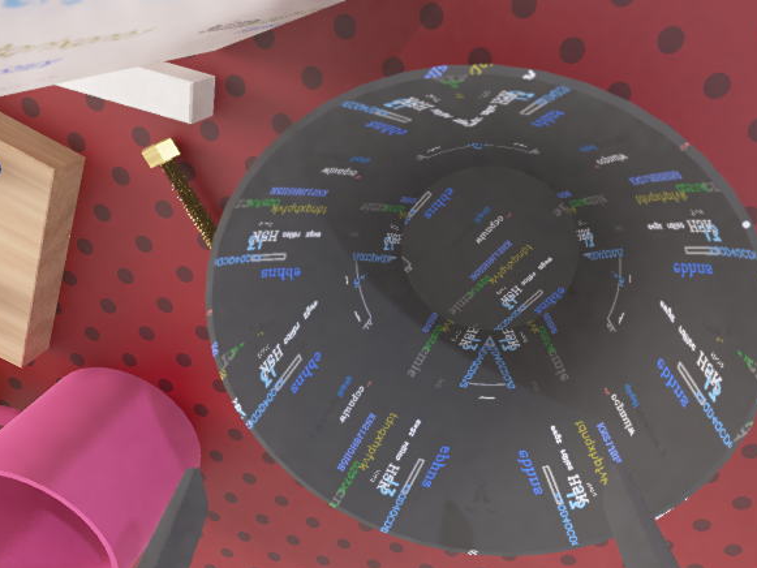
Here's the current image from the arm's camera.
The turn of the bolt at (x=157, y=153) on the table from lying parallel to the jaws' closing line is 65°.
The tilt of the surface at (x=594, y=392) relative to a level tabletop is 62°.
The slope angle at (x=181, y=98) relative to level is 0°.
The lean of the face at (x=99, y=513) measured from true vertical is 0°.
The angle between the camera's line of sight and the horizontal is 61°.
